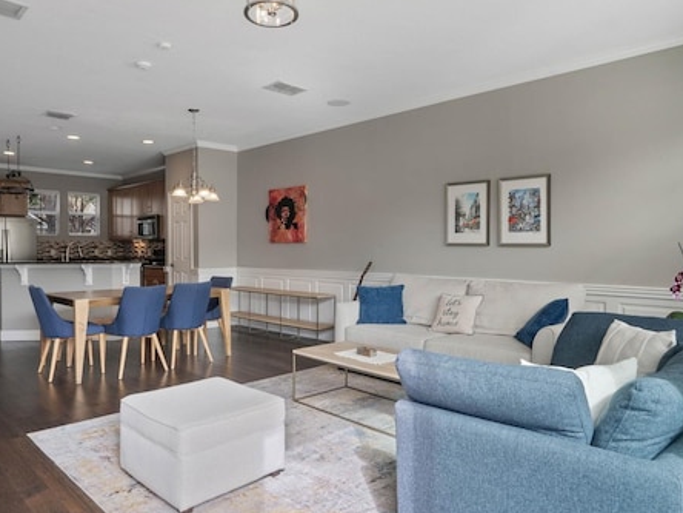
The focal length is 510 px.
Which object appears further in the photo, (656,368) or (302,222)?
(302,222)

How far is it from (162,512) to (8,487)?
886 mm

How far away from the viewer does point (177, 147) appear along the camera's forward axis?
7605mm

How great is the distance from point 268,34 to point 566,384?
307 cm

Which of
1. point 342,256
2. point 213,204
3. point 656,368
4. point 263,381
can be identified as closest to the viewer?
point 656,368

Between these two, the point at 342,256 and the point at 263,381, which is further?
the point at 342,256

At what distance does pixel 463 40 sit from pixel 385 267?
272 cm

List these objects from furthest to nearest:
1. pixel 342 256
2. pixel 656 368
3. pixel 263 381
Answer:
1. pixel 342 256
2. pixel 263 381
3. pixel 656 368

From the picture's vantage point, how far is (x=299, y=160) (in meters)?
6.87

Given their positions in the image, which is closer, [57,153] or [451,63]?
[451,63]

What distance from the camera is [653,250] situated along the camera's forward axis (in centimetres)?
412

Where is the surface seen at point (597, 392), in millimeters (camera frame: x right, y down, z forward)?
(874, 462, 1839)

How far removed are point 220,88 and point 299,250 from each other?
105 inches

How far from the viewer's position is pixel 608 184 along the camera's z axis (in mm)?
4302

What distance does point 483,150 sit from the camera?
5039 mm

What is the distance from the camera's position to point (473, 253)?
5.14 metres

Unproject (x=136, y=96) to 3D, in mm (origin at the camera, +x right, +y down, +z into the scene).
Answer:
(-2118, -1649, 5012)

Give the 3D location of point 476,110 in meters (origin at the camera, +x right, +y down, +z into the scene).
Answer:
(1.31, -1.45, 5.07)

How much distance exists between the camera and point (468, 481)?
1.85 meters

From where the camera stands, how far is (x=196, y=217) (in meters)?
7.36

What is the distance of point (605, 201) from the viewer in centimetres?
432

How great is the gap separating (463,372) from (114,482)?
6.41 ft

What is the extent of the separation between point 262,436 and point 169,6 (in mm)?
2678
